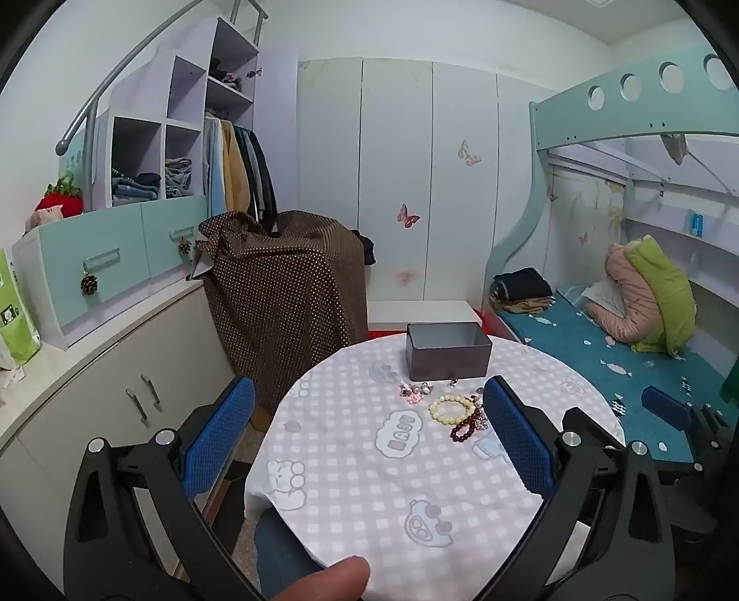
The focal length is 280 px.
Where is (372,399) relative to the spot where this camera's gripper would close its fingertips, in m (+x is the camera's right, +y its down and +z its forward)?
(0.005, 0.126, 0.302)

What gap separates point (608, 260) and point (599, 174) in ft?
2.162

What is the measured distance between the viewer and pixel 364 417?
0.393 m

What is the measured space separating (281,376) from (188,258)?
54.2 cm

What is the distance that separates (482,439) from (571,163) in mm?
1798

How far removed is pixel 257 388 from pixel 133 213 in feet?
2.611

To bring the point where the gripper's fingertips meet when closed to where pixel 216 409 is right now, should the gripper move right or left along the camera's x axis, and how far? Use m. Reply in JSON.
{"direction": "left", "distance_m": 0.051}

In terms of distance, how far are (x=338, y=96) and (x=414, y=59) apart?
19.63 inches

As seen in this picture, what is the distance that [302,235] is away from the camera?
1.256m

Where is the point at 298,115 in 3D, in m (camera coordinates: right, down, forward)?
(-0.401, -1.020, 1.314)

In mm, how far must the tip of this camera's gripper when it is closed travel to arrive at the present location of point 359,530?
225

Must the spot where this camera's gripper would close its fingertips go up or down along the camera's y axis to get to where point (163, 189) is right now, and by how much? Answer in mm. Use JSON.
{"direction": "up", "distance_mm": 394}

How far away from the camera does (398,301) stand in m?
1.658

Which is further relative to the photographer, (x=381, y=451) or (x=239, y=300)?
(x=239, y=300)

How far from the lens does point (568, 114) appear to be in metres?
0.896

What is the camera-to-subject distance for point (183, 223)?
0.821 m

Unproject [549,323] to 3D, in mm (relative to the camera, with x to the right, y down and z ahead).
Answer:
(926, 131, 1248)

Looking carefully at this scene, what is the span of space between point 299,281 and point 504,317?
1062 mm

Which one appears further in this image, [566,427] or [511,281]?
[511,281]

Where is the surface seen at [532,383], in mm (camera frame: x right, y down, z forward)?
(294, 155, 438)

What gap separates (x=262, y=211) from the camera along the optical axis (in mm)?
1278

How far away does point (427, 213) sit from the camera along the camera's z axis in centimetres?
151.2

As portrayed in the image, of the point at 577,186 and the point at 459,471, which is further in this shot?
the point at 577,186

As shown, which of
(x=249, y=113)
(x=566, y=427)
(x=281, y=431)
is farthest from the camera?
(x=249, y=113)

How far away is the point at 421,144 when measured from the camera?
137.3 cm

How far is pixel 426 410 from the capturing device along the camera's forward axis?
405 millimetres

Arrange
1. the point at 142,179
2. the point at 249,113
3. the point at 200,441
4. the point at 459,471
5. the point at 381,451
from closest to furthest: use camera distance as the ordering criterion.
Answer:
the point at 200,441
the point at 459,471
the point at 381,451
the point at 142,179
the point at 249,113
